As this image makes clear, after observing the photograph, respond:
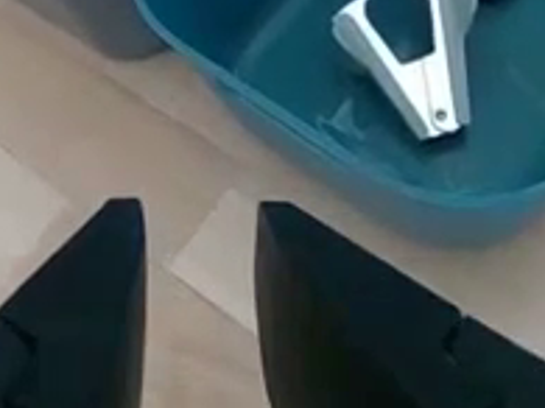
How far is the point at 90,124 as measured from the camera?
0.35m

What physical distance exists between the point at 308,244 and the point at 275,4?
10.27 inches

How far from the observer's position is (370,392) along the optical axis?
76 mm

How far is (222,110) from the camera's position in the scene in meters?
0.34

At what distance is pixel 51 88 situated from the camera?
35.8 cm

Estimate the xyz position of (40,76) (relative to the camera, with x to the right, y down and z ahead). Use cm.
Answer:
(-9.5, -5.2, 36.0)

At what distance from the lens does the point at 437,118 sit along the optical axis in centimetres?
31.1

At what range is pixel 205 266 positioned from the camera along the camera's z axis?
0.32 meters

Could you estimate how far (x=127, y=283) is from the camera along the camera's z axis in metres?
0.08

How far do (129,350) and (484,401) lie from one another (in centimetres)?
3.0

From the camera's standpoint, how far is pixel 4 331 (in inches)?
2.80

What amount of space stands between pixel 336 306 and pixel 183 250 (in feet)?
0.81

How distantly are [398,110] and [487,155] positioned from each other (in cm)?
3.3

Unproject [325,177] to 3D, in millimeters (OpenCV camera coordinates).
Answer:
(16, -9, 303)

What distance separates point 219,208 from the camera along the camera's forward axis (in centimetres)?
32.9

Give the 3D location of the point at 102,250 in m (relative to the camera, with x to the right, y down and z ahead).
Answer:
(-0.017, 0.004, 0.089)
